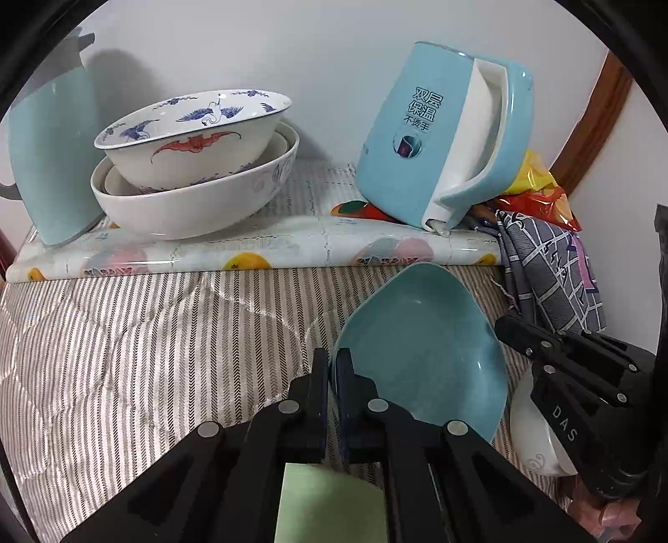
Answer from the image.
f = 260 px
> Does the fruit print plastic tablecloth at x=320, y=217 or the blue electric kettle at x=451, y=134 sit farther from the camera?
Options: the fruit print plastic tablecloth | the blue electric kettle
the fruit print plastic tablecloth
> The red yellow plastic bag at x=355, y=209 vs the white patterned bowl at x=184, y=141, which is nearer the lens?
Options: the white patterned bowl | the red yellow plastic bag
the white patterned bowl
